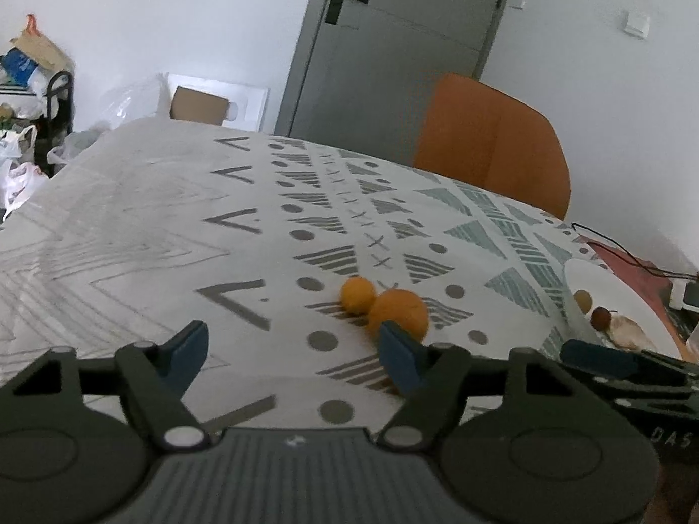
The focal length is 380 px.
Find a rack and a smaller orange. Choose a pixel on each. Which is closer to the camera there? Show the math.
Rack: at (69, 104), depth ≈ 144.5 cm
Smaller orange: at (359, 294), depth ≈ 23.2 cm
Compare the depths: 23.2 < 144.5
Closer: smaller orange
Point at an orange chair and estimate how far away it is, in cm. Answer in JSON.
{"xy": [495, 143], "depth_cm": 77.4}
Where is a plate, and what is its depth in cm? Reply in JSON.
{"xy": [599, 274], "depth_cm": 32.7}
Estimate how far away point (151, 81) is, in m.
1.346
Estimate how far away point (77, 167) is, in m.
0.300
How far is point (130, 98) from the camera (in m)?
1.334
